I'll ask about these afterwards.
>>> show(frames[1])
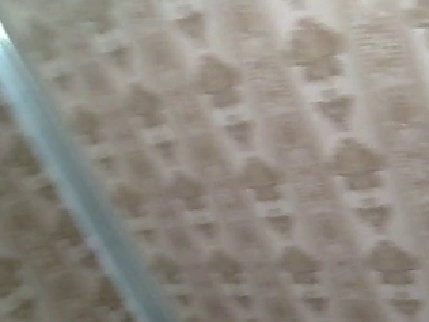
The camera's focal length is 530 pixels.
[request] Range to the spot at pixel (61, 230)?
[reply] 0.899 m
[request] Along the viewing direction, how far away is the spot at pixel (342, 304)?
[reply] 0.702 m
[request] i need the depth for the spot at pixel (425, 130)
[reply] 0.522 m
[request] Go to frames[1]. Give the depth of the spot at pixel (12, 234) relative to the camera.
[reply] 0.843 m
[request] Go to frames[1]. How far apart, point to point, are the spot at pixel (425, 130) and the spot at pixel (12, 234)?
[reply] 0.628 m
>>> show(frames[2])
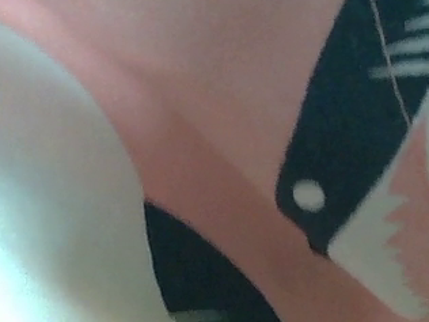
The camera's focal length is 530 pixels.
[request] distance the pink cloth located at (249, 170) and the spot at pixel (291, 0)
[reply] 0.027 m
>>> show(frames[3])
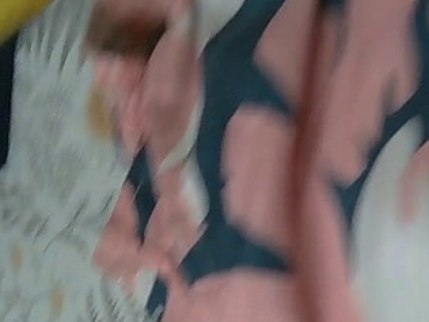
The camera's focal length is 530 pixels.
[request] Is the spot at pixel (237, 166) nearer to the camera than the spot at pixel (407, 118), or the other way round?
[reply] The spot at pixel (407, 118)
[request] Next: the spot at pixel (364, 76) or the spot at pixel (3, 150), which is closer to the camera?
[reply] The spot at pixel (364, 76)
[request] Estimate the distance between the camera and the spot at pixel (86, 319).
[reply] 0.333 m
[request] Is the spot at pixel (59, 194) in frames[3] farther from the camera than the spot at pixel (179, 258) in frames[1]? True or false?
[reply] False
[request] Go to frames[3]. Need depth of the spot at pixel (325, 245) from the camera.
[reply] 0.180 m
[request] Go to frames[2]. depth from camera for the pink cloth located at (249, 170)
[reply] 0.088 m
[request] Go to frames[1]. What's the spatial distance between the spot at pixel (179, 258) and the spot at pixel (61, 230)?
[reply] 0.199 m
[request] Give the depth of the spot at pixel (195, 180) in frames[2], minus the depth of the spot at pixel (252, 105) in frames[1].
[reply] -0.554 m
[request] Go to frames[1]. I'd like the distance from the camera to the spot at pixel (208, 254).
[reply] 0.831 m
